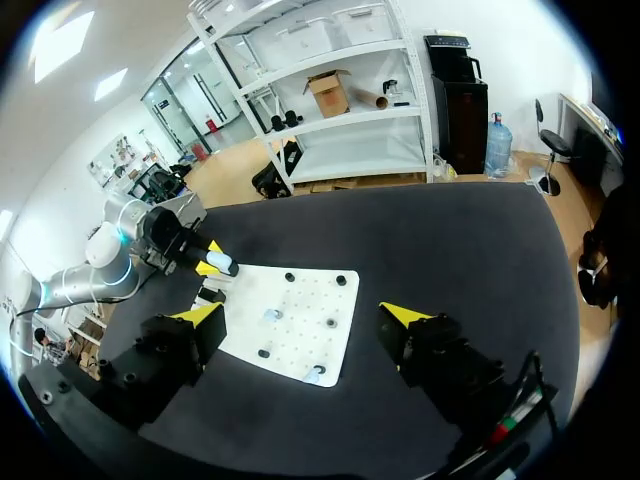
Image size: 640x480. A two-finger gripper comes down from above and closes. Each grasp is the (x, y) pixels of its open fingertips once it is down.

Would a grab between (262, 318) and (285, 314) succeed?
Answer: Yes

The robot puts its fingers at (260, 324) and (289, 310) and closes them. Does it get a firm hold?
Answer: Yes

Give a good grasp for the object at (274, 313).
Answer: [[258, 327], [290, 306]]

